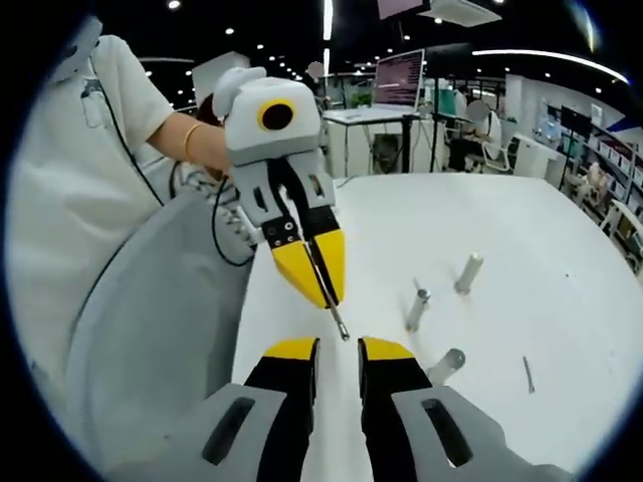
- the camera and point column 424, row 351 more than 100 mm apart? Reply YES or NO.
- YES
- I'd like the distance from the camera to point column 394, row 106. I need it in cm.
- 63.0 cm
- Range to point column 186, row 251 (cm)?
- 24.8 cm
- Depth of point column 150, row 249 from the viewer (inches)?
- 7.5 in
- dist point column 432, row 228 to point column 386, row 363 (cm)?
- 34.6 cm
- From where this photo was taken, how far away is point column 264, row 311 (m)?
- 0.261 m
